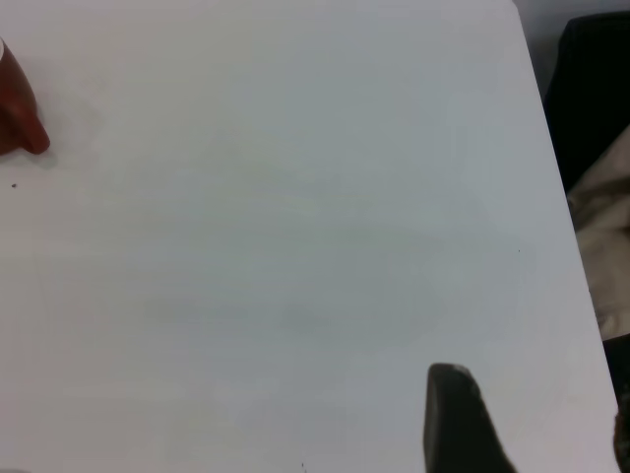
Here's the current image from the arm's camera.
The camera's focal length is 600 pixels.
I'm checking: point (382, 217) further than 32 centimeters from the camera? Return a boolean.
true

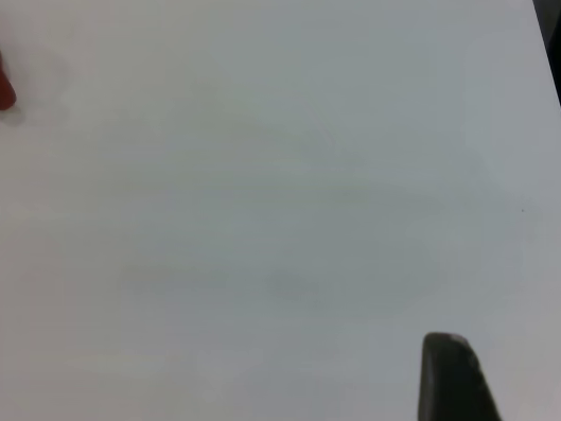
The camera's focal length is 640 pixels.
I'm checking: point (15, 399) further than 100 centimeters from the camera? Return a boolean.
false

